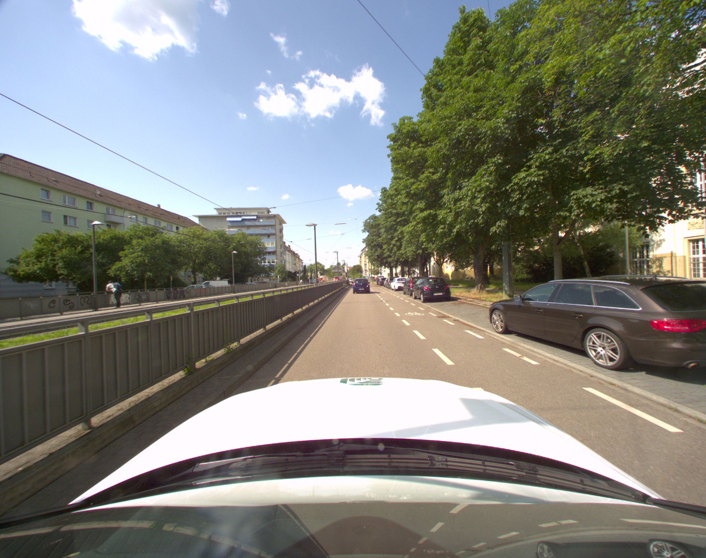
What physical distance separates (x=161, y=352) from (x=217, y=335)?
105 cm

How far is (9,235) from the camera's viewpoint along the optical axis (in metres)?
29.9

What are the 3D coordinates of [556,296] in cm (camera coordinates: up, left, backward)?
(-37, -394, -523)

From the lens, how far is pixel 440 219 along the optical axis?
1640 cm

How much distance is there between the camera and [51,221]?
34112mm

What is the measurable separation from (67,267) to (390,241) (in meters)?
33.7

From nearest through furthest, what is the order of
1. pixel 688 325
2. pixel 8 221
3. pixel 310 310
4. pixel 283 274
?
pixel 688 325 < pixel 310 310 < pixel 8 221 < pixel 283 274

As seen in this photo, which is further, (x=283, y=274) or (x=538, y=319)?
(x=283, y=274)

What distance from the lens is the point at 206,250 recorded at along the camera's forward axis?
1627 inches

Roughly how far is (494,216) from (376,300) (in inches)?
361

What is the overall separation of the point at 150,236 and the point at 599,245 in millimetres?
51159

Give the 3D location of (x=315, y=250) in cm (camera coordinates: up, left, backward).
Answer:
(158, 255, -1584)

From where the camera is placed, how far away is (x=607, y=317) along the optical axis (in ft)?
13.8

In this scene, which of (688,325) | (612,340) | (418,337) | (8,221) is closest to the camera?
(688,325)

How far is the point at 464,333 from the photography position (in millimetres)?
7174

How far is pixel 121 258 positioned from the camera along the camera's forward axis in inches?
1162

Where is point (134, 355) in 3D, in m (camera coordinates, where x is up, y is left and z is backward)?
(-0.81, 2.34, -2.76)

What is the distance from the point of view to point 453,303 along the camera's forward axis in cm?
1446

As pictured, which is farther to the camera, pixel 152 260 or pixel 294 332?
pixel 152 260

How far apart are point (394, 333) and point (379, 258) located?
40.3 meters

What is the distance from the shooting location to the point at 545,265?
27432 millimetres

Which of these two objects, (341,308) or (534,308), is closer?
(534,308)

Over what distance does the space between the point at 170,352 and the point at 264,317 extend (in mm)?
3229
